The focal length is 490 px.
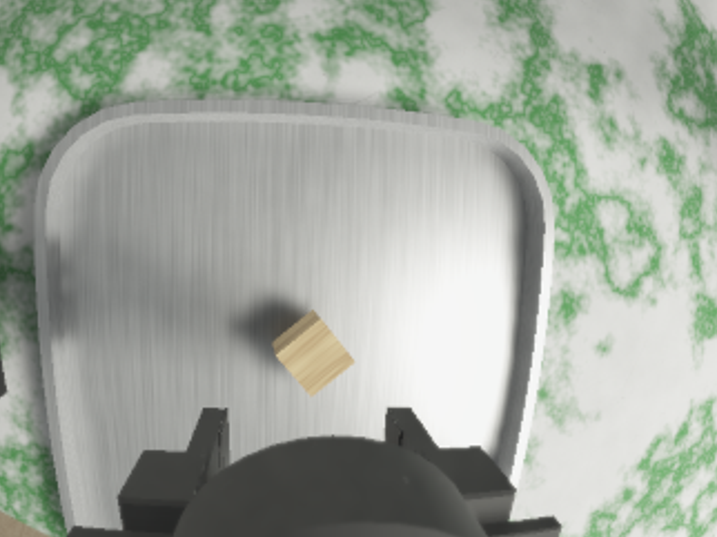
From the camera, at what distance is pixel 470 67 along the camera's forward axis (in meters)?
0.25

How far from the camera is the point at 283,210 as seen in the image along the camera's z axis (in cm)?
22.7

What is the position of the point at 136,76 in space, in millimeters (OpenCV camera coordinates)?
(-103, -97, 209)

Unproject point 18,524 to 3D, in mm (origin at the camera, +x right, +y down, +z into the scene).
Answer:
(-885, 663, 926)

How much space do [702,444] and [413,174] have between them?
33.1 centimetres

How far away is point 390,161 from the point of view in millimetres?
237

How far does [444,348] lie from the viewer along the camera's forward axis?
0.826 feet

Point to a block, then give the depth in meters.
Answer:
(312, 353), 0.209 meters

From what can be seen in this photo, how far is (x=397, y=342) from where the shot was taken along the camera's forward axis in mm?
245

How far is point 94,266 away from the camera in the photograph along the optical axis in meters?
0.21

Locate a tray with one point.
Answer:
(272, 243)

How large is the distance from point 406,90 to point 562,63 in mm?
105

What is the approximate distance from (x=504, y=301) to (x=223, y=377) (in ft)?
0.50

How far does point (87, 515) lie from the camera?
214mm

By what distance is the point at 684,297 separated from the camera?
0.30 meters

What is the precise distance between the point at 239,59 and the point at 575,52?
19.7 centimetres
